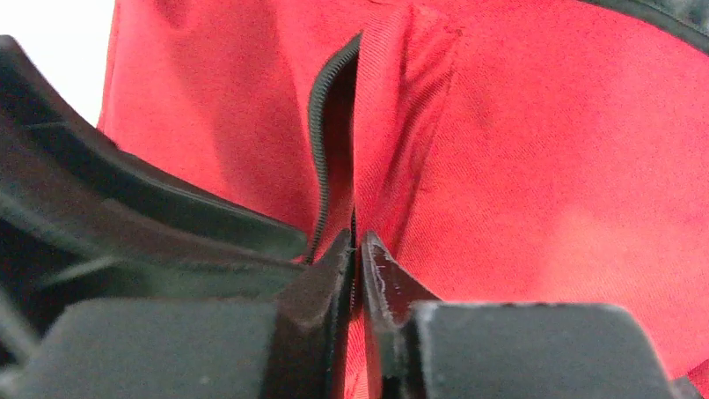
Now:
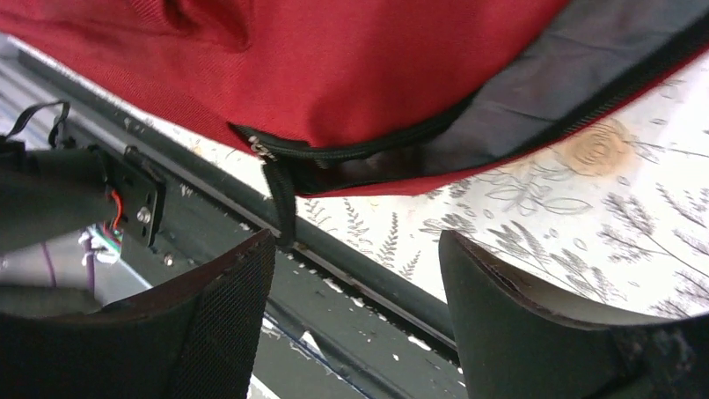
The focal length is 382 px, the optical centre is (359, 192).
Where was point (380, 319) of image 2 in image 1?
out of view
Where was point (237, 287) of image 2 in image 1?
on the gripper
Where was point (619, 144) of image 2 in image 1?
out of view
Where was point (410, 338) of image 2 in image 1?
out of view
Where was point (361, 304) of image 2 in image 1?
out of view
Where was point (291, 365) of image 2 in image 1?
out of view
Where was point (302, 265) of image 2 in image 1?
out of view
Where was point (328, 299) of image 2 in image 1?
out of view
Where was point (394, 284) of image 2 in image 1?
out of view
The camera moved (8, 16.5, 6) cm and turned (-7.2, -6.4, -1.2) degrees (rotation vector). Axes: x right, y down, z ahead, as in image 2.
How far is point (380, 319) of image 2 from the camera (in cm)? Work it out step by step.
Same point in image 1: out of view, so can't triangulate
Depth ≈ 25.7 cm
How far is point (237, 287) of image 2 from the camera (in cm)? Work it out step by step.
Same point in image 1: it moves with the camera, so can't triangulate
Depth ≈ 10.3 cm
